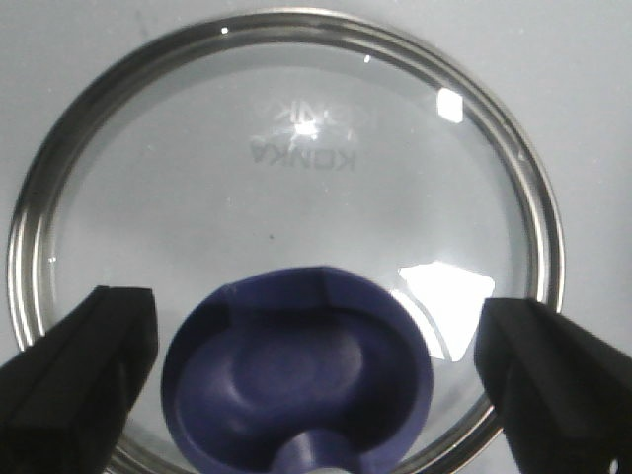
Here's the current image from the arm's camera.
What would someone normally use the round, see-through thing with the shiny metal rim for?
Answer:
covering a pot or pan
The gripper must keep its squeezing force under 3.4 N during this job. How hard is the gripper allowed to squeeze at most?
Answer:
under 3.4 N
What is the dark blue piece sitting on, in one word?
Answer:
lid
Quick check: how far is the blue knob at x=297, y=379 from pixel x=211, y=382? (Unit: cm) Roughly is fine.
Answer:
2
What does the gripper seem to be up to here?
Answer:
It seems to be reaching for the knob to grasp the glass lid.
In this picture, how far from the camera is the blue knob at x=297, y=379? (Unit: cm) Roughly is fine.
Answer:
12
